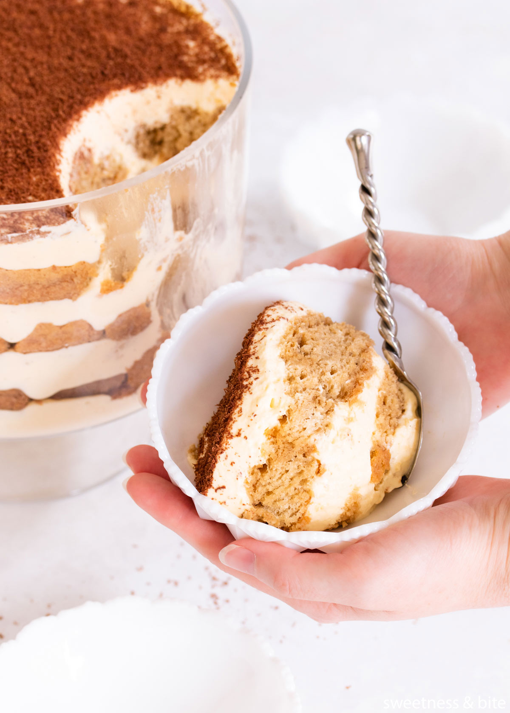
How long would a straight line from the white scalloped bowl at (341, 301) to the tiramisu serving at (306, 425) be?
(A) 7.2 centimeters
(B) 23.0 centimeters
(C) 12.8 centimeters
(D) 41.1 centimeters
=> A
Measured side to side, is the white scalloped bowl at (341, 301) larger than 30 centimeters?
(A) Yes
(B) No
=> B
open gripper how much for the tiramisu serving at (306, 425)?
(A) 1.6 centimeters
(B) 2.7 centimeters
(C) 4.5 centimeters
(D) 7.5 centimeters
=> D
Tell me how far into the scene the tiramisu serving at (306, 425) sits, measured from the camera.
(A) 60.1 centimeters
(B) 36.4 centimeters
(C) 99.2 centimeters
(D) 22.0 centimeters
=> B
